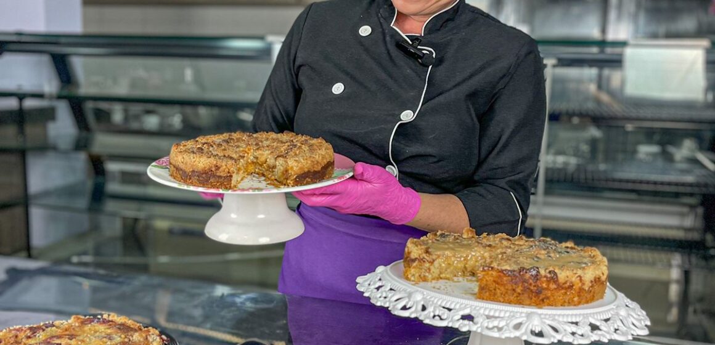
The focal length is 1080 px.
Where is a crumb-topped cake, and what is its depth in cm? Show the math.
Location: (510, 267)
Endpoints: (405, 253), (606, 280)
Size in the image = √((606 − 405)² + (280 − 253)²) = 203 px
Actual size ≈ 26.8 cm
Distance from the camera = focal length × actual size ÷ size in the image = 1080 × 26.8 ÷ 203 = 142.6 cm
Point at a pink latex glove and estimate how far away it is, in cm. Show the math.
Location: (367, 196)
Endpoints: (293, 193), (420, 200)
Size in the image = √((420 − 293)² + (200 − 193)²) = 127 px
Actual size ≈ 17.9 cm
Distance from the camera = focal length × actual size ÷ size in the image = 1080 × 17.9 ÷ 127 = 152.2 cm
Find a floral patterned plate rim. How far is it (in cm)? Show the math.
Location: (253, 180)
Endpoints: (151, 178), (351, 175)
Size in the image = √((351 − 151)² + (178 − 175)²) = 200 px
Actual size ≈ 28.8 cm
Distance from the camera = focal length × actual size ÷ size in the image = 1080 × 28.8 ÷ 200 = 155.5 cm
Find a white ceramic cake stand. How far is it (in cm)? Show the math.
Location: (253, 206)
Endpoints: (147, 173), (348, 177)
Size in the image = √((348 − 147)² + (177 − 173)²) = 201 px
Actual size ≈ 29.1 cm
Distance from the camera = focal length × actual size ÷ size in the image = 1080 × 29.1 ÷ 201 = 156.4 cm
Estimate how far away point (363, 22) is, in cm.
179.1
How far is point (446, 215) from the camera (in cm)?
163.3
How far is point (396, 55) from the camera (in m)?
1.736
